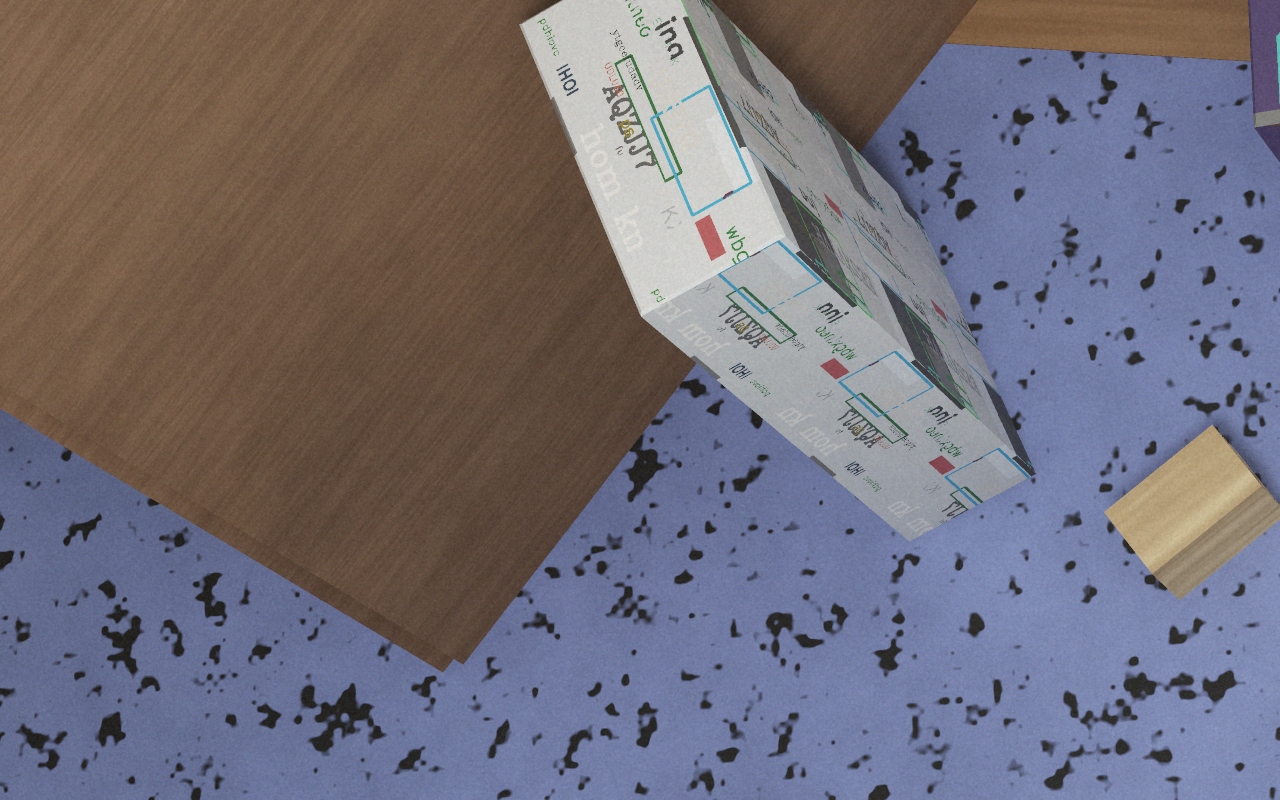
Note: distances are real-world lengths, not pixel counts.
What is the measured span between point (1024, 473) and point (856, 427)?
7.7 centimetres

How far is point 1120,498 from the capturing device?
3.777ft

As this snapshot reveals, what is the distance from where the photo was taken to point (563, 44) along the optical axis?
104.1cm

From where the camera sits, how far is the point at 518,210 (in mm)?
1109

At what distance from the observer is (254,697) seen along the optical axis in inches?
48.66

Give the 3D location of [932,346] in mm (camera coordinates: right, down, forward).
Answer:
(74, -14, 1112)

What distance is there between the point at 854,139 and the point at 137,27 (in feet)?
0.98

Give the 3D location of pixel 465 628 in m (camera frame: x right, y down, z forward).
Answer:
(-0.048, 0.063, 1.203)

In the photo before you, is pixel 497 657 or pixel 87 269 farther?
pixel 497 657

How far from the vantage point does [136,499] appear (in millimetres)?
1273

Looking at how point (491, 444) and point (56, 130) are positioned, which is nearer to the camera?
point (56, 130)

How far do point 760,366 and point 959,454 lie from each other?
101 mm

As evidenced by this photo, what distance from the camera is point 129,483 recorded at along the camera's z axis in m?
1.06

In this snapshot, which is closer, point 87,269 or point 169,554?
point 87,269

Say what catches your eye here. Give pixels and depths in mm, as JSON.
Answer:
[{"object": "block", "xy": [1194, 513], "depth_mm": 1115}]

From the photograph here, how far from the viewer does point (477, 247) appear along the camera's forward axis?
110.5 centimetres

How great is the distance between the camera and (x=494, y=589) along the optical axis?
3.944 feet

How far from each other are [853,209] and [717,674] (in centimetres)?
14.7
